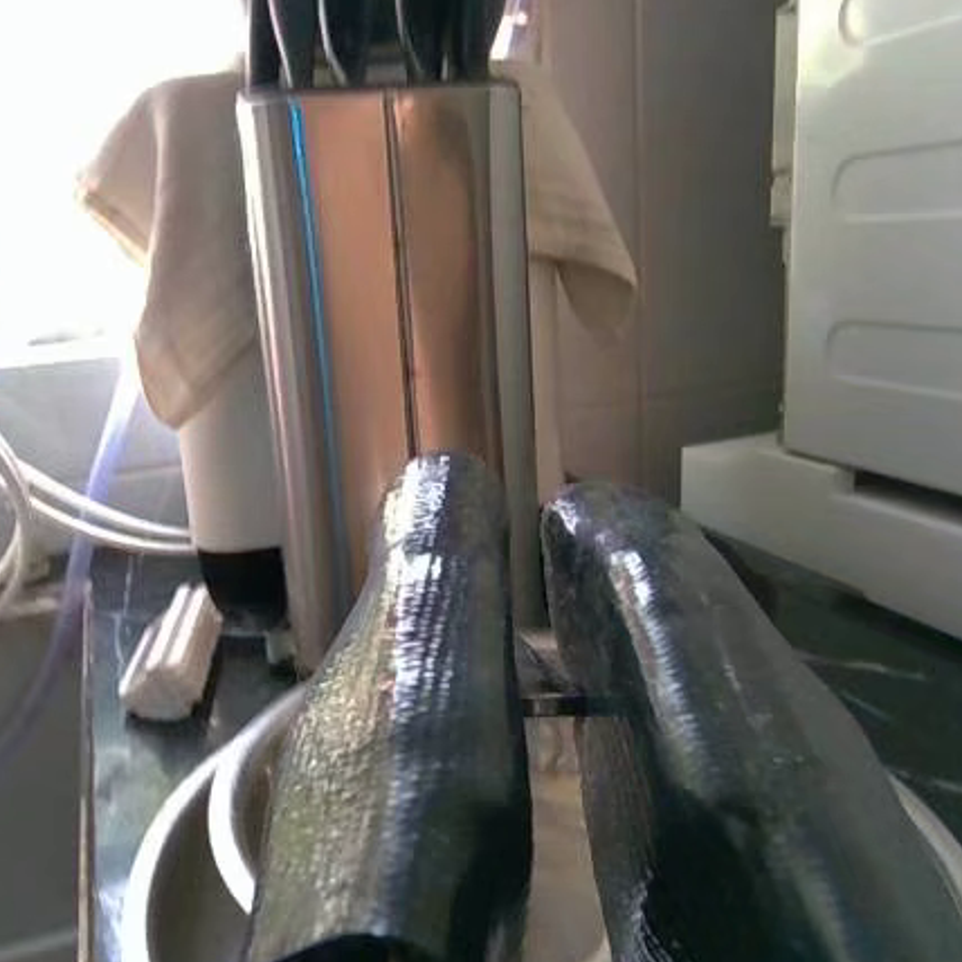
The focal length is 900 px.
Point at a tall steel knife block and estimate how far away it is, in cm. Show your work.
Position in the image: (387, 189)
Opposite edges: (268, 383), (530, 361)
Apparent size = √((530 - 268)² + (383 - 361)²) = 263 px
Physical size ≈ 10.7 cm
Depth = focal length · physical size / apparent size = 900 · 10.7 / 263 = 36.6 cm
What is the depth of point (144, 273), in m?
0.424
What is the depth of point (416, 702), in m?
0.059
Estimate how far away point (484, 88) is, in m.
0.339
